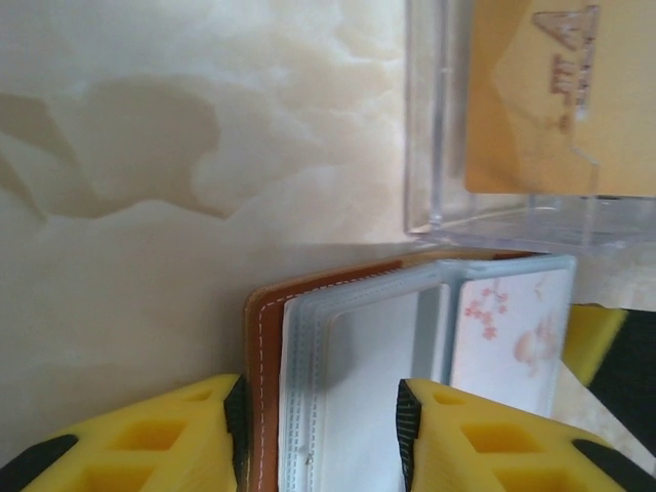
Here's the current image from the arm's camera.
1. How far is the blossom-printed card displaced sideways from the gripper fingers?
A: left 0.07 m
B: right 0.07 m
B: right 0.07 m
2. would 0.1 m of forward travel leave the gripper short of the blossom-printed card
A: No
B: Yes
A: No
